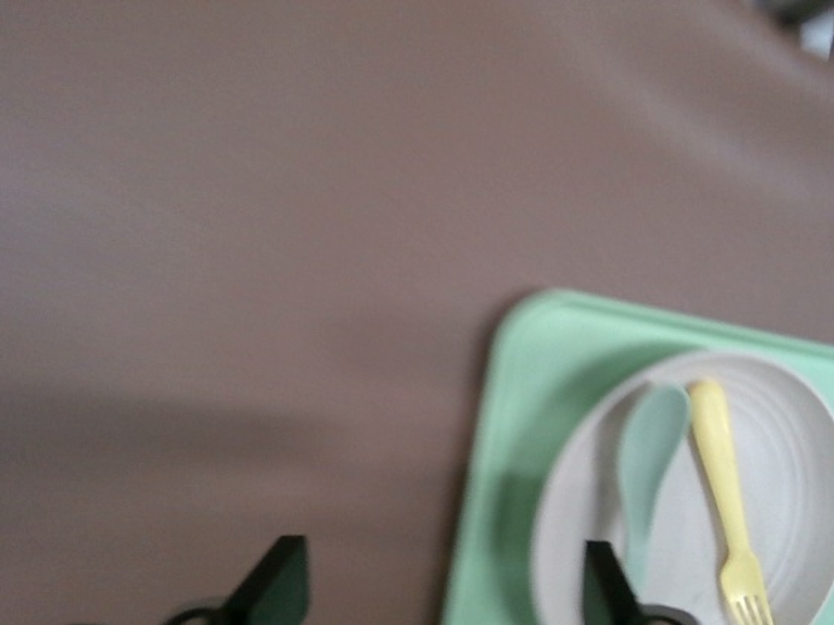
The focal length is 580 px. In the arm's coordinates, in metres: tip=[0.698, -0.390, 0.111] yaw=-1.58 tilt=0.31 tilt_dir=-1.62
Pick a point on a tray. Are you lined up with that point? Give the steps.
Tray: pixel (568, 345)
Going straight down, the gripper lands at: (388, 476)
Error right in the image ≈ 0.090 m
Error up in the image ≈ 0.058 m
Image right, in the arm's axes = (cos(yaw), sin(yaw)) = (cos(-1.58), sin(-1.58)) = (-0.009, -1.000)
Image up, in the arm's axes = (-sin(yaw), cos(yaw)) = (1.000, -0.009)
Move = error right × image right + error up × image up = 0.090 × (-0.009, -1.000) + 0.058 × (1.000, -0.009) = (0.057, -0.091) m
Goal = tip + move = (0.698, -0.390) + (0.057, -0.091) = (0.755, -0.481) m
Distance to move = √(0.057² + (-0.091)²) = 0.107 m
Lined up (within 0.02 m)? 0.107 ≥ 0.02, so no
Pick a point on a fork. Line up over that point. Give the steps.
Fork: pixel (742, 581)
Going straight down, the gripper lands at: (388, 476)
Error right in the image ≈ 0.193 m
Error up in the image ≈ -0.077 m
Image right, in the arm's axes = (cos(yaw), sin(yaw)) = (cos(-1.58), sin(-1.58)) = (-0.009, -1.000)
Image up, in the arm's axes = (-sin(yaw), cos(yaw)) = (1.000, -0.009)
Move = error right × image right + error up × image up = 0.193 × (-0.009, -1.000) + (-0.077) × (1.000, -0.009) = (-0.079, -0.192) m
Goal = tip + move = (0.698, -0.390) + (-0.079, -0.192) = (0.619, -0.582) m
Distance to move = √((-0.079)² + (-0.192)²) = 0.208 m
Lined up before the move (within 0.02 m)? 0.208 ≥ 0.02, so no
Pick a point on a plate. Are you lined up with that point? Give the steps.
Plate: pixel (790, 439)
Going straight down, the gripper lands at: (388, 476)
Error right in the image ≈ 0.226 m
Error up in the image ≈ -0.001 m
Image right, in the arm's axes = (cos(yaw), sin(yaw)) = (cos(-1.58), sin(-1.58)) = (-0.009, -1.000)
Image up, in the arm's axes = (-sin(yaw), cos(yaw)) = (1.000, -0.009)
Move = error right × image right + error up × image up = 0.226 × (-0.009, -1.000) + (-0.001) × (1.000, -0.009) = (-0.003, -0.226) m
Goal = tip + move = (0.698, -0.390) + (-0.003, -0.226) = (0.695, -0.616) m
Distance to move = √((-0.003)² + (-0.226)²) = 0.226 m
Lined up (within 0.02 m)? 0.226 ≥ 0.02, so no
